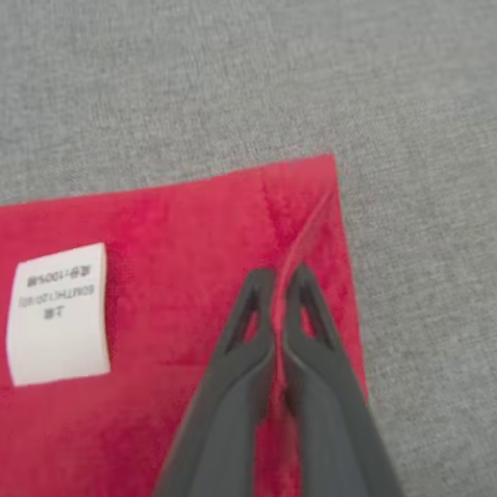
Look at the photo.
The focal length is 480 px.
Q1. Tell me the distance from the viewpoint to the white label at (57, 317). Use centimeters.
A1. 10.7 centimeters

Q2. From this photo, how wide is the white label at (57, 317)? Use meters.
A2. 0.022 meters

